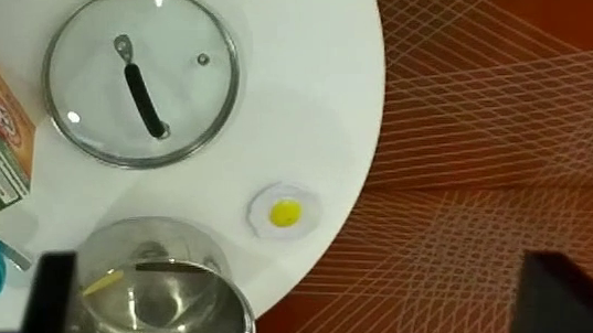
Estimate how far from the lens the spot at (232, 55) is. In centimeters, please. Roughly 69.9 cm.
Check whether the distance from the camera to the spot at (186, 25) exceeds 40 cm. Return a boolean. True
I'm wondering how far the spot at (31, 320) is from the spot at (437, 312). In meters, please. Roughly 0.891 m.
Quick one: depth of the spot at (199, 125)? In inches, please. Roughly 28.5 in.
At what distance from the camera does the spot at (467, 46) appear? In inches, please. Roughly 41.7 in.
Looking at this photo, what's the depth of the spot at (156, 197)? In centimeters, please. Roughly 75.0 cm.
